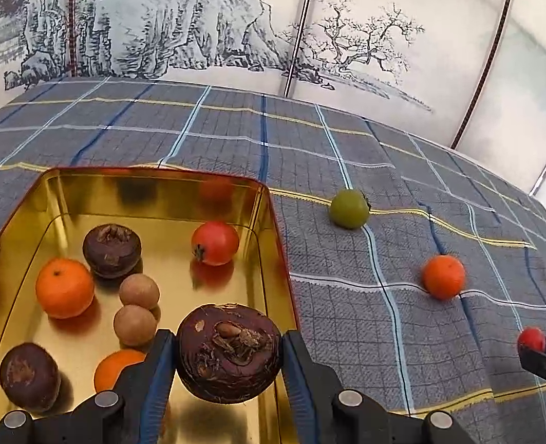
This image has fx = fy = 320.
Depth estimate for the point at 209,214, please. ~25.4 centimetres.
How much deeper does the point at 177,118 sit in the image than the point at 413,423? ~35.0 centimetres.
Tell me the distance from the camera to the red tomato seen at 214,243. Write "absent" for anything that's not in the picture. ~21.1 centimetres.
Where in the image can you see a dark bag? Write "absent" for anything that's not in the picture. absent
